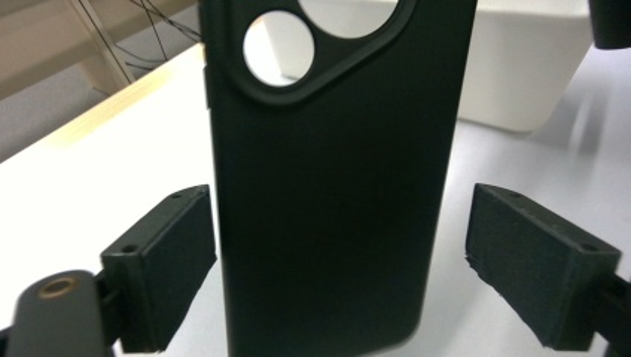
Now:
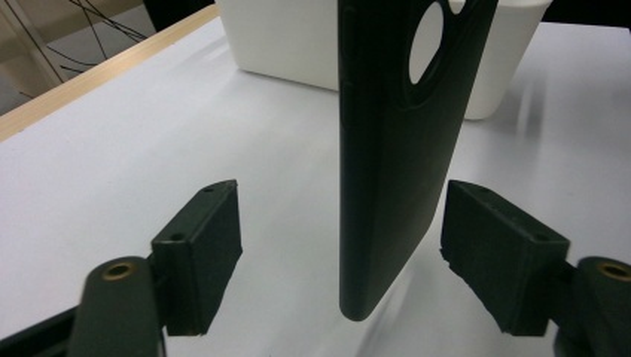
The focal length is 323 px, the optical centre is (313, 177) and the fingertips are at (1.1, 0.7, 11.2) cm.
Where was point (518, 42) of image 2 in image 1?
[572, 52]
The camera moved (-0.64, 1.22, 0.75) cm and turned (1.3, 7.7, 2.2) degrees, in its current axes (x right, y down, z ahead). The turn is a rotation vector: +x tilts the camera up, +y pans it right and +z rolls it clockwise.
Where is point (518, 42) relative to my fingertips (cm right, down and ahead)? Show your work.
In image 1: (572, 52)
Lens distortion: small
Without the rotation = (572, 52) rotated by (-1.3, -7.7, -2.2) degrees = (501, 63)
Shift in y = 63 − 42 = 21 px
Pixels from centre = 63 − 177 = -114 px
Depth = (focal length × move down − pixels from centre × move ahead) / shift = (323 × 1.22 − (-114) × 0.75) / 21 = (394.06 − (-85.5)) / 21 = 479.56 / 21 = 22.8 cm
Right of the camera ≈ 14.6 cm
Down from the camera ≈ -9.7 cm
From the fingertips = (right, down, depth) − fingertips = (14.6, -9.7, 22.8) − (1.1, 0.7, 11.2) = (13.5, -10.4, 11.6) cm
If I closed now, would that point be between the fingertips? no
